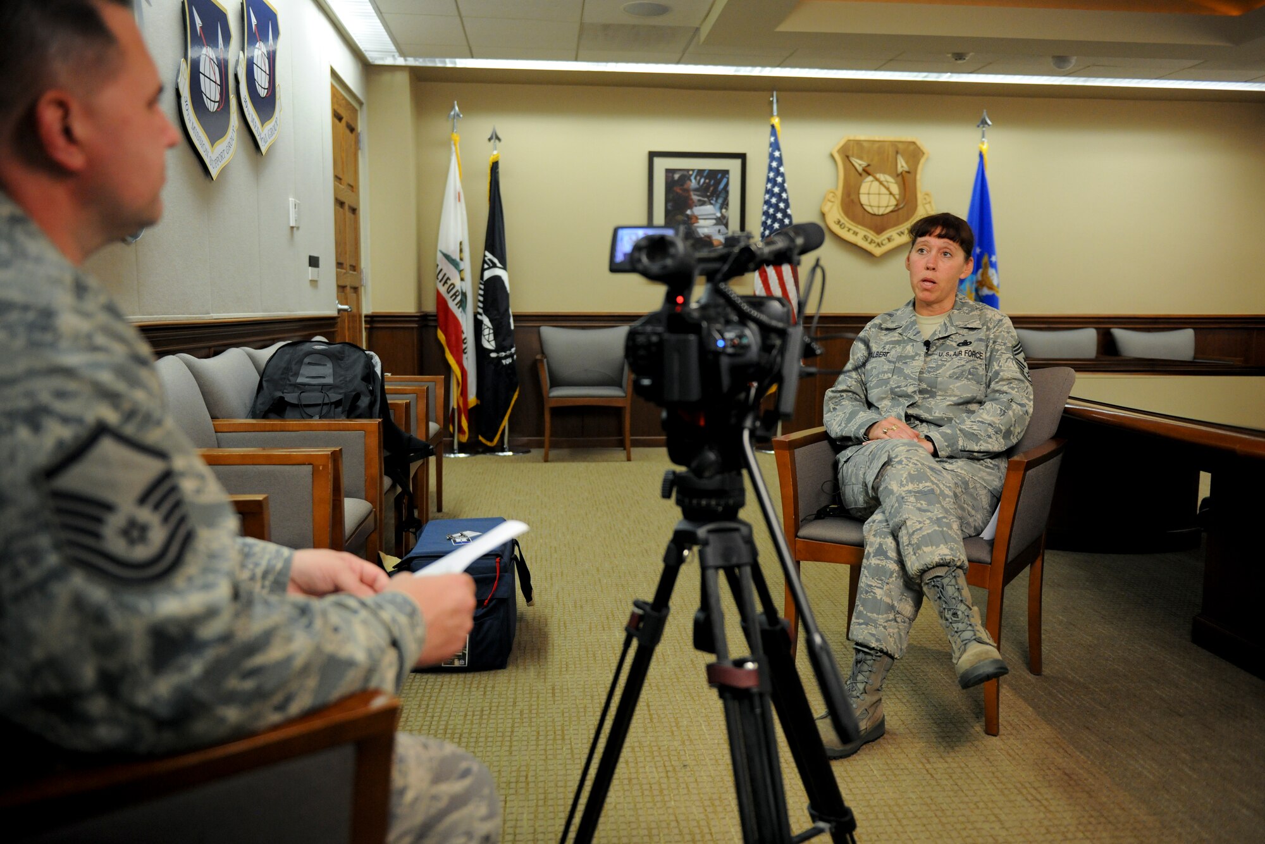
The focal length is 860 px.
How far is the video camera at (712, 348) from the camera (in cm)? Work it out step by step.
Edges: (727, 237), (726, 471)
True size ≈ 28.8 cm
Size in the image = √((727 − 726)² + (471 − 237)²) = 234 px
Distance = focal length × true size / size in the image = 860 × 28.8 / 234 = 105.8 cm
